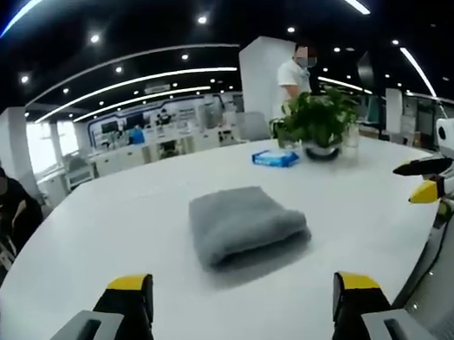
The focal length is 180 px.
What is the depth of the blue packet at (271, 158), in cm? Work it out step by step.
Real span: about 19.0 cm
Edges: (252, 158), (299, 158)
Span in the image = 299 - 252 = 47 px
Distance = focal length * real span / span in the image = 180 * 19.0 / 47 = 72.8 cm
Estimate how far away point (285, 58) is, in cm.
282.9
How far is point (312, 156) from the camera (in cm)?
69.8
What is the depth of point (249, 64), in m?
3.364
